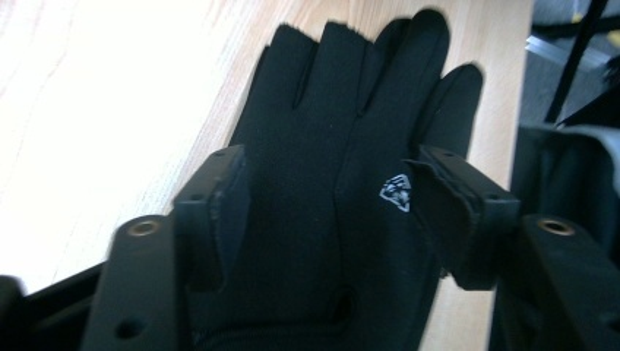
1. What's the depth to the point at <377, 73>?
Roughly 0.167 m from the viewpoint.
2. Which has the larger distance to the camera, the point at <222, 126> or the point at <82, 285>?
I think the point at <222, 126>.
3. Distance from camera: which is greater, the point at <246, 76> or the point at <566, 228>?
The more distant is the point at <246, 76>.
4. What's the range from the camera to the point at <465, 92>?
The camera is 0.170 m from the point at <465, 92>.
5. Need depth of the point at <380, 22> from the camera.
Roughly 0.180 m.
